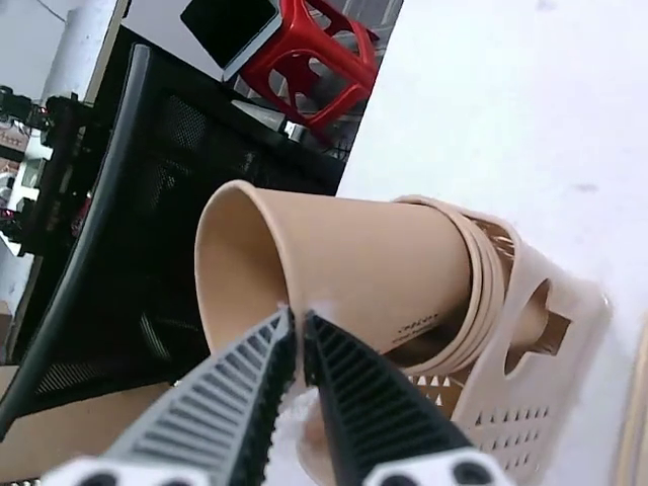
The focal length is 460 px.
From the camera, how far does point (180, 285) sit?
627 mm

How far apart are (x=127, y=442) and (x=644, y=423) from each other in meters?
0.305

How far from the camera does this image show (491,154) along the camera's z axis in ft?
1.227

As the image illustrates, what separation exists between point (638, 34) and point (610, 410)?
0.826 feet

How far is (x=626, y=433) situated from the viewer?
277mm

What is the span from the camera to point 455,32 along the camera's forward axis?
1.393 ft

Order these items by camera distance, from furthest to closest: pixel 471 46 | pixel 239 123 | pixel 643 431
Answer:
pixel 239 123 → pixel 471 46 → pixel 643 431

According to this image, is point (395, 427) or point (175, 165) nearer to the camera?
point (395, 427)

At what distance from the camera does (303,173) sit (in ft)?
2.267

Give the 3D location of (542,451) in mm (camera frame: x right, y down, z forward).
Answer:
(136, 130, 288)

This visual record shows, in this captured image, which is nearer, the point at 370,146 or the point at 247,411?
the point at 247,411

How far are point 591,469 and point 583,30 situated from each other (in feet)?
1.001

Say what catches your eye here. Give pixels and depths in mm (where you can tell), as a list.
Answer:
- nested cups (480, 274): 200 mm
- basket (548, 343): 260 mm
- paper cup (354, 263)

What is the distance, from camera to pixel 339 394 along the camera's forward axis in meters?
0.100

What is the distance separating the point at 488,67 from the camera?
0.392 metres

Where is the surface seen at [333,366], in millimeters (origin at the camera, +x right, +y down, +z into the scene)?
(2, 29, 109)

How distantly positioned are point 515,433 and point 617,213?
6.28 inches

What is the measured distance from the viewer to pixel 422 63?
1.461ft
